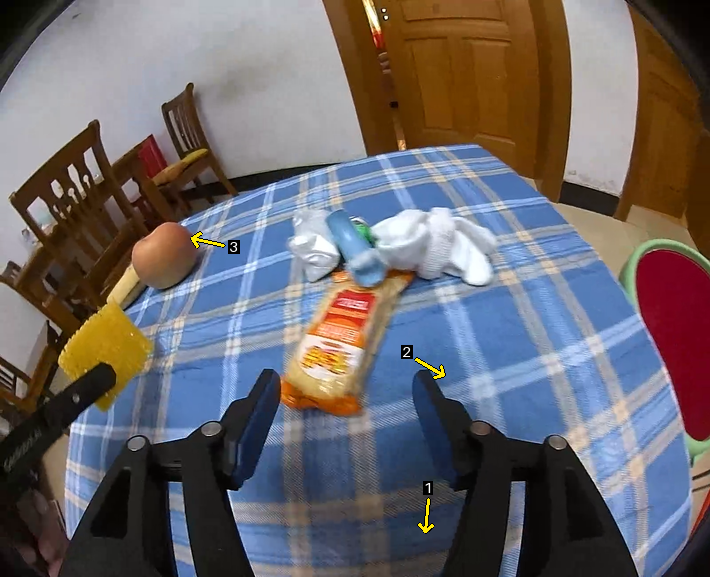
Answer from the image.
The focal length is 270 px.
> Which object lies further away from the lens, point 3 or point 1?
point 3
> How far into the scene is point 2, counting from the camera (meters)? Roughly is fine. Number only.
0.14
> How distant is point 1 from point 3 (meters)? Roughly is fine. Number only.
0.31
